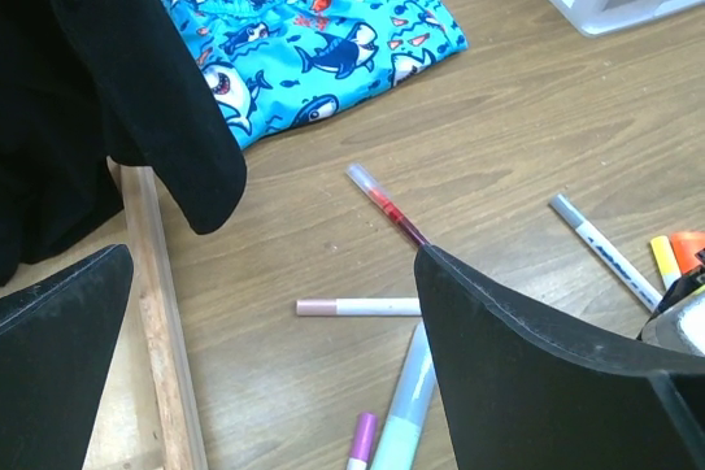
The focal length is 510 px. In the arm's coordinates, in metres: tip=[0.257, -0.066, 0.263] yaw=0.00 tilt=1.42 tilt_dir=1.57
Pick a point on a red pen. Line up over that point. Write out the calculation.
Red pen: at (357, 173)
Going straight down, the gripper lands at: (298, 401)
Offset right in the image ~ 0.054 m
Offset up in the image ~ 0.184 m
Image right, in the arm's axes = (cos(yaw), sin(yaw)) = (cos(0.00), sin(0.00)) = (1.000, 0.000)
Image up, in the arm's axes = (-sin(yaw), cos(yaw)) = (0.000, 1.000)
Move = offset right * image right + offset up * image up = 0.054 * (1.000, 0.000) + 0.184 * (0.000, 1.000) = (0.054, 0.184) m
Goal = tip + move = (0.257, -0.066) + (0.054, 0.184) = (0.311, 0.118) m
Distance to move = sqrt(0.054**2 + 0.184**2) = 0.192 m
Already lined up (within 0.02 m)? 0.192 >= 0.02, so no
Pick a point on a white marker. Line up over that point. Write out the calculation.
White marker: at (636, 283)
Going straight down, the gripper lands at: (298, 401)
Offset right in the image ~ 0.260 m
Offset up in the image ~ 0.078 m
Image right, in the arm's axes = (cos(yaw), sin(yaw)) = (cos(0.00), sin(0.00)) = (1.000, 0.000)
Image up, in the arm's axes = (-sin(yaw), cos(yaw)) = (0.000, 1.000)
Move = offset right * image right + offset up * image up = 0.260 * (1.000, 0.000) + 0.078 * (0.000, 1.000) = (0.260, 0.078) m
Goal = tip + move = (0.257, -0.066) + (0.260, 0.078) = (0.517, 0.012) m
Distance to move = sqrt(0.260**2 + 0.078**2) = 0.271 m
Already lined up (within 0.02 m)? 0.271 >= 0.02, so no
